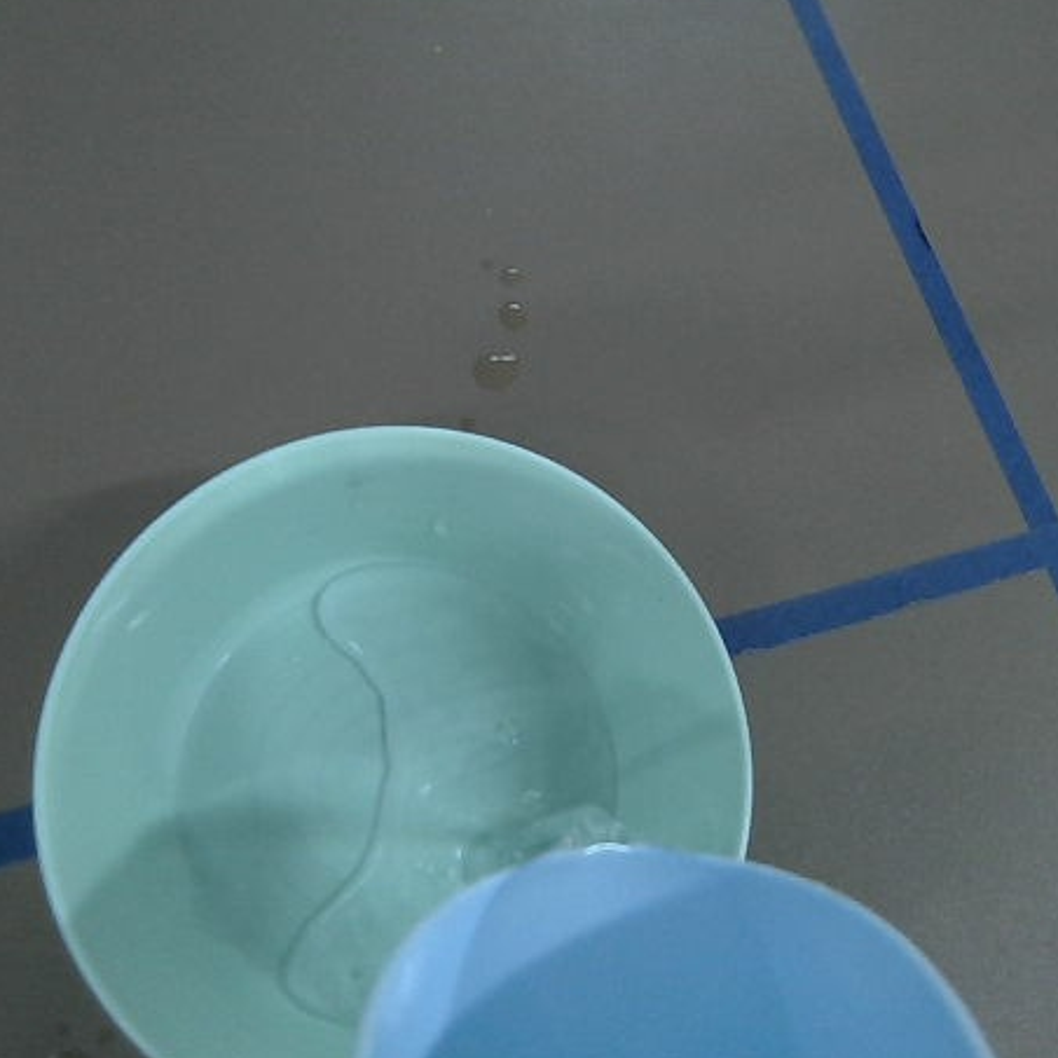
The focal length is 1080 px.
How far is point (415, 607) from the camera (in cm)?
22.9
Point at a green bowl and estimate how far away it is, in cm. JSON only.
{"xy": [396, 663], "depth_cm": 22.7}
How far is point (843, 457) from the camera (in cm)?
27.6
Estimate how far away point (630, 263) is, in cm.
28.1
